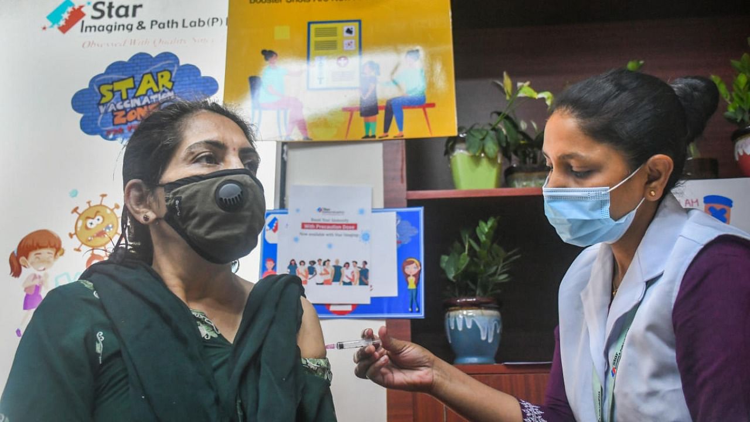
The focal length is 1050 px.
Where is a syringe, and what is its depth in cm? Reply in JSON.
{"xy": [354, 344], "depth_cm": 147.5}
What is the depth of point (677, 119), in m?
1.297
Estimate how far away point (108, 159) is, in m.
1.492
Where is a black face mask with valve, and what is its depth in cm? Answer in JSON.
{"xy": [217, 213], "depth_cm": 125.3}
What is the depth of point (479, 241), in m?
1.621
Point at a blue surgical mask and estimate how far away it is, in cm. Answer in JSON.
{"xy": [585, 214], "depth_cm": 130.5}
